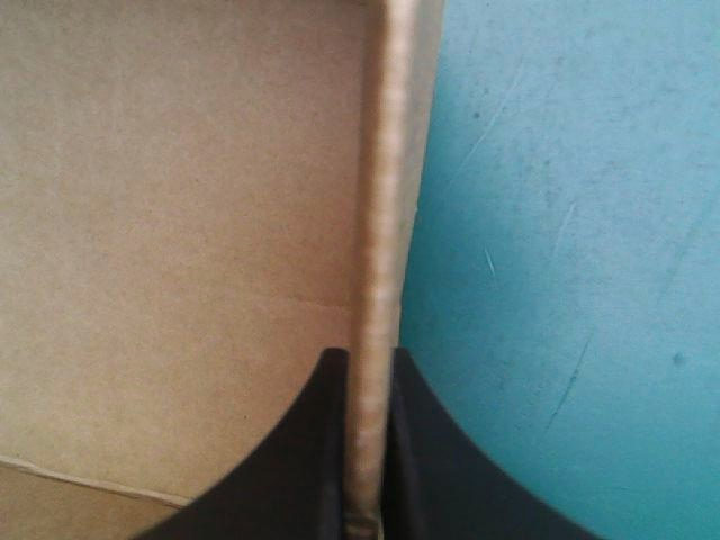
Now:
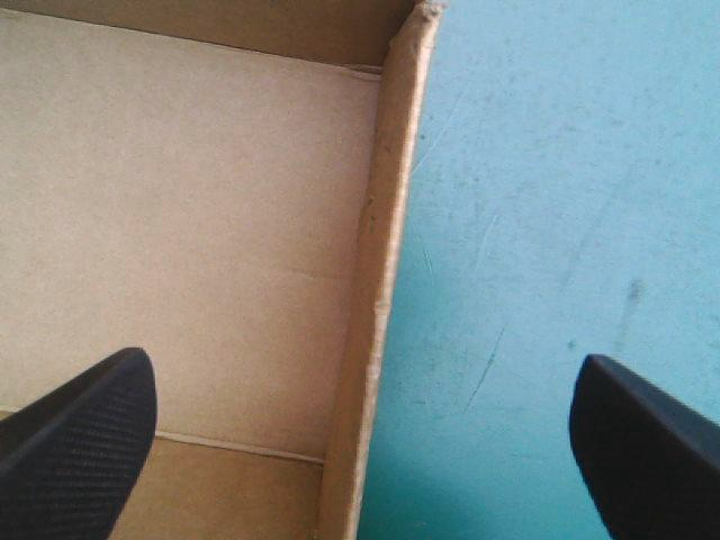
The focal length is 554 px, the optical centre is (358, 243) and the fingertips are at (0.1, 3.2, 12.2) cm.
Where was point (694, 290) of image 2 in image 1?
out of view
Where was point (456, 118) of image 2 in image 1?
[517, 89]
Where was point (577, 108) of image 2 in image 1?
[678, 62]
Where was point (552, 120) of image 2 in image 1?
[645, 81]
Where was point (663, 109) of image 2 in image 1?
out of view
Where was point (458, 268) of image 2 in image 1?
[528, 269]
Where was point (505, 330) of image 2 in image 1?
[591, 341]
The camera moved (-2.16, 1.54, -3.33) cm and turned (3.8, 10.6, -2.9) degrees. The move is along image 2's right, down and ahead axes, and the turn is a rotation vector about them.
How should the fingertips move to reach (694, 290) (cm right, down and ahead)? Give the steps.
Same point in image 1: out of view, so can't triangulate
Depth by eye ≈ 25.6 cm
Right of the camera ≈ 15.3 cm
Down from the camera ≈ 2.1 cm
From the fingertips = (right, down, depth) − fingertips = (15.3, 2.1, 25.6) − (0.1, 3.2, 12.2) = (15.2, -1.1, 13.4) cm
Would closing now pinch that exact spot? no
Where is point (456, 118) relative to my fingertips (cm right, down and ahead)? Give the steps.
Same point in image 1: (517, 89)
Lens distortion: small
Without the rotation = (517, 89) rotated by (-3.8, -10.6, 2.9) degrees = (415, 138)
Disparity in x = 415 − 456 = -41 px
Pixels from centre = 415 − 358 = 57 px
Depth = (focal length × move right − pixels from centre × move ahead) ÷ disparity = (554 × (-2.16) − 57 × (-3.33)) ÷ (-41) = (-1196.64 − (-189.81)) ÷ (-41) = -1006.83 ÷ (-41) = 24.6 cm
Right of the camera = (x − centre x) × depth ÷ focal length = (456 − 358) × 24.6 ÷ 554 = 4.4 cm
Down from the camera = (y − centre y) × depth ÷ focal length = (118 − 243) × 24.6 ÷ 554 = -5.6 cm
From the fingertips = (right, down, depth) − fingertips = (4.4, -5.6, 24.6) − (0.1, 3.2, 12.2) = (4.3, -8.8, 12.4) cm
Would closing now pinch that exact spot? no
